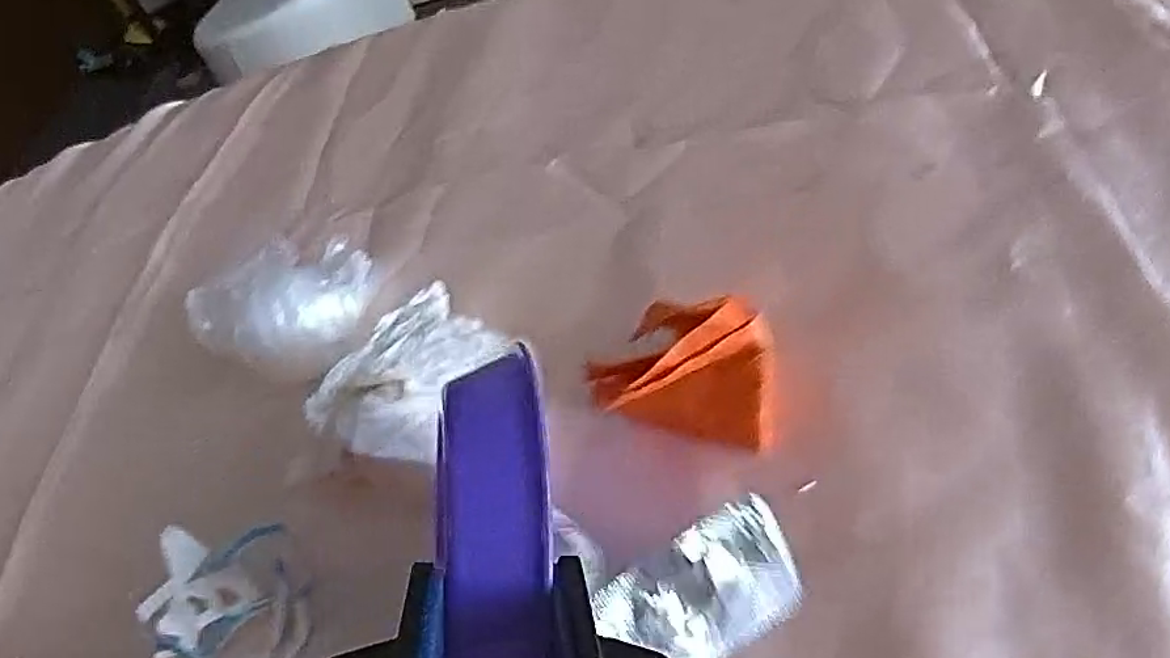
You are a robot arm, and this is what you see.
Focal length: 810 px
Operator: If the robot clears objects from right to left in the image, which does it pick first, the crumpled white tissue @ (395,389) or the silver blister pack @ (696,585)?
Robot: The silver blister pack.
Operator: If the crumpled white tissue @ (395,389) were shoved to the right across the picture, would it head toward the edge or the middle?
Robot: The middle.
